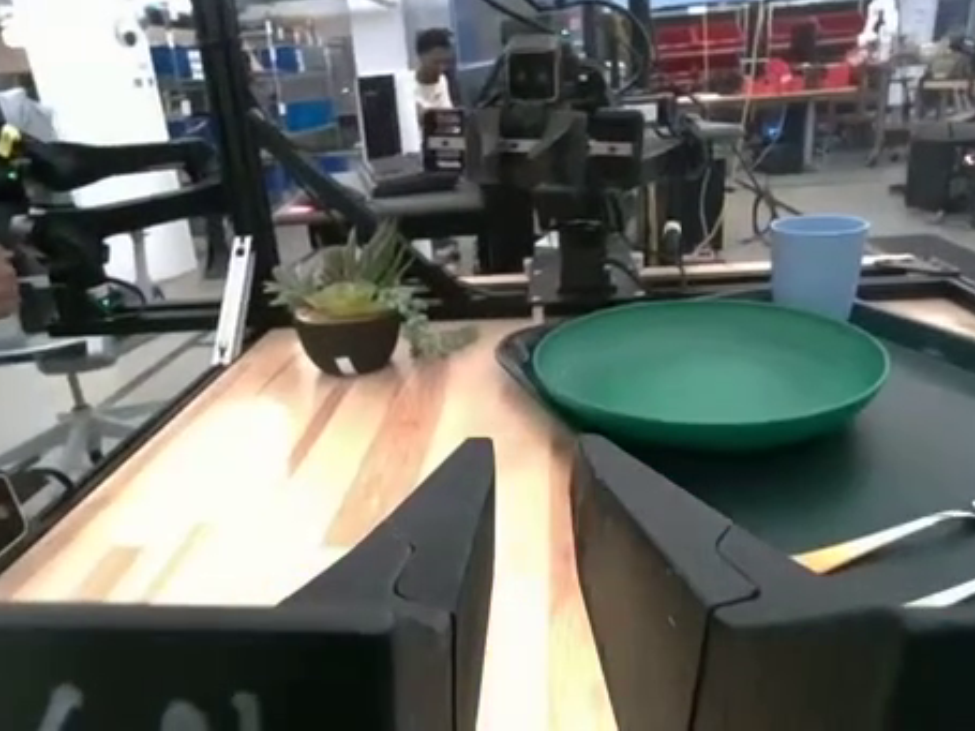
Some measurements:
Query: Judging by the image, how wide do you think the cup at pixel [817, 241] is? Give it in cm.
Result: About 7.2cm.
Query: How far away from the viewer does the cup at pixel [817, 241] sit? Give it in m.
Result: About 0.577m.
